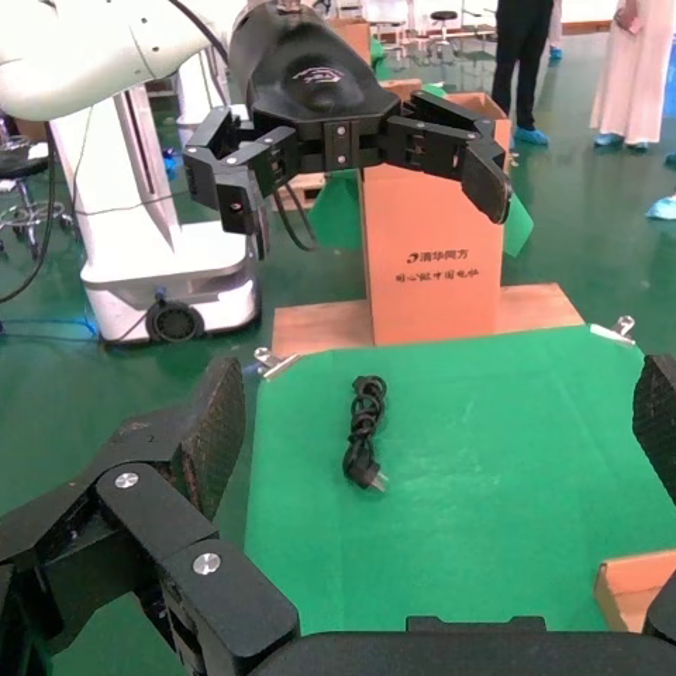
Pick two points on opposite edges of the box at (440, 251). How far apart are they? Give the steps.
True span ≈ 27.8 cm
Opposite edges: (366, 256), (501, 248)
Span in the image = √((501 - 366)² + (256 - 248)²) = 135 px
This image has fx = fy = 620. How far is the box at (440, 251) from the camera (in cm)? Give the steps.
Distance = focal length · true span / span in the image = 620 · 27.8 / 135 = 127.7 cm
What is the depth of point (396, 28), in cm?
400.1
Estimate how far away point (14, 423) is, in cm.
135.5
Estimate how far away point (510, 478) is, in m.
0.760
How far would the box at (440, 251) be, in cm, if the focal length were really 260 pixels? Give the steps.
Distance = focal length · true span / span in the image = 260 · 27.8 / 135 = 53.5 cm
